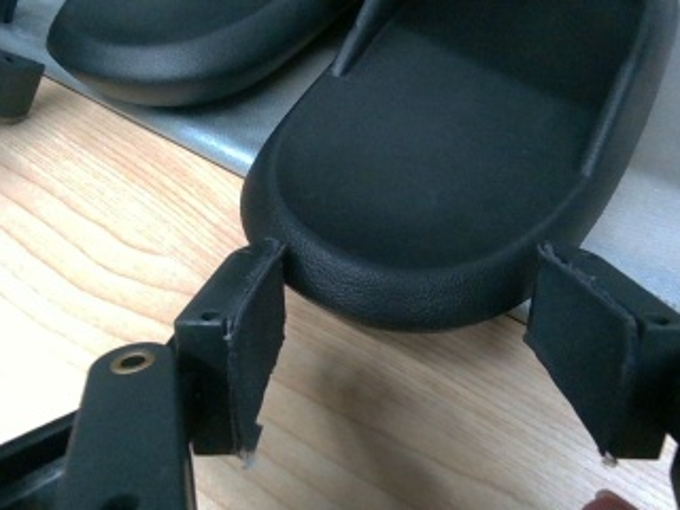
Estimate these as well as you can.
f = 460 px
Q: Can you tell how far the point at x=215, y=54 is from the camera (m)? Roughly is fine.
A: About 0.15 metres.
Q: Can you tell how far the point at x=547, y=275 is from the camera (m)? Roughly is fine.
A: About 0.09 metres.
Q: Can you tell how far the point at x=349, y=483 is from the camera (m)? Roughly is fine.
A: About 0.11 metres.
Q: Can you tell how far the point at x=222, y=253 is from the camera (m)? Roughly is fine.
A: About 0.15 metres.
